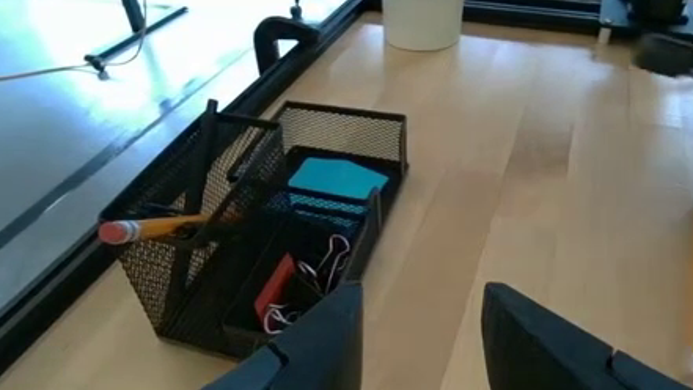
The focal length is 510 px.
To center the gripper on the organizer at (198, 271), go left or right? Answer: Left
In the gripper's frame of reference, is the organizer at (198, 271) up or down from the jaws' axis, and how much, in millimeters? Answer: Down 79 millimeters
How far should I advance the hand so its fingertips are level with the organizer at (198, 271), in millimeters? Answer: Roughly 182 millimeters
